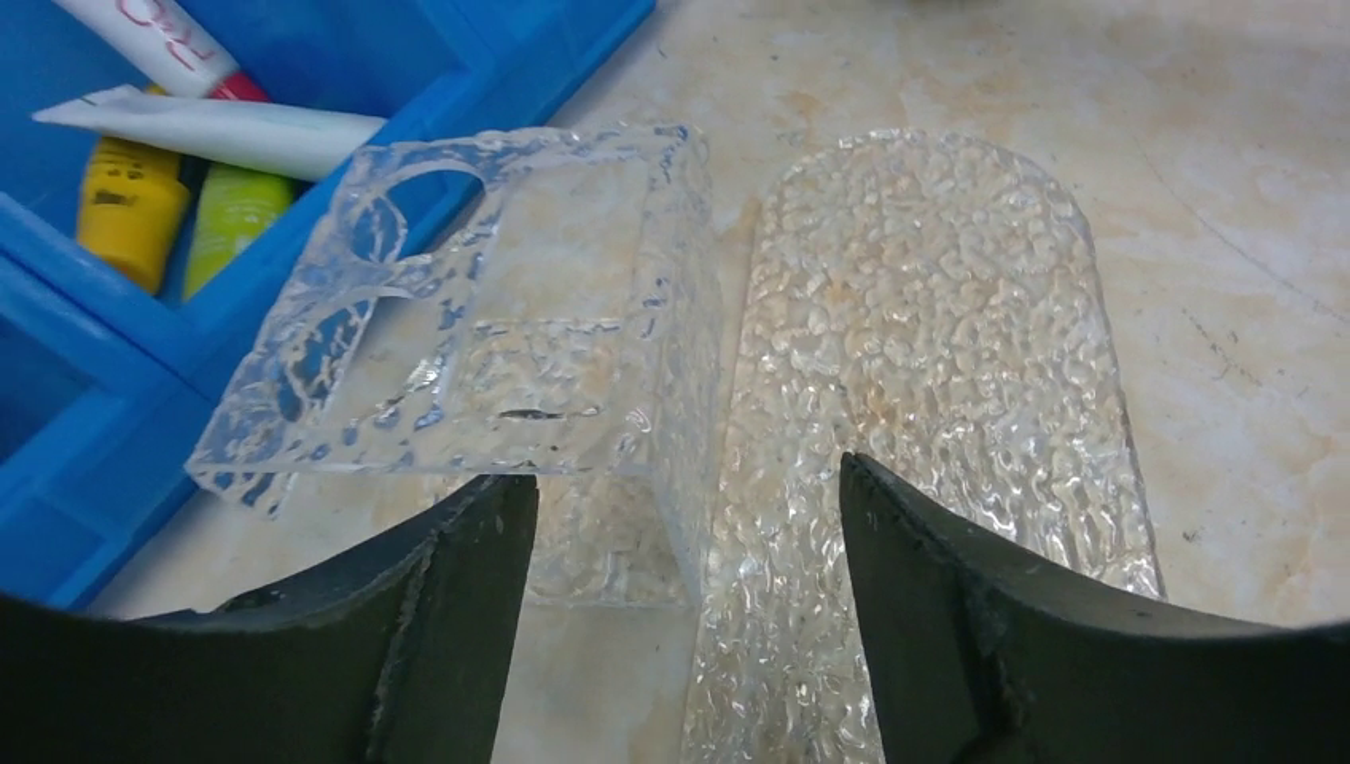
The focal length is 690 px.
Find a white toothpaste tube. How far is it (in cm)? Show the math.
Position in the image: (293, 142)
Opposite edges: (204, 157), (211, 100)
Span in pixels = √((211 − 204)² + (157 − 100)²) = 57 px
True span ≈ 2.4 cm
Depth = focal length × true span ÷ span in pixels = 690 × 2.4 ÷ 57 = 29.1 cm
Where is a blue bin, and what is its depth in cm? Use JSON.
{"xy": [120, 357], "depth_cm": 17.9}
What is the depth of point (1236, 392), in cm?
20.6
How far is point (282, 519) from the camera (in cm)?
21.9
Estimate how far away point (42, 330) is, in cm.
16.9
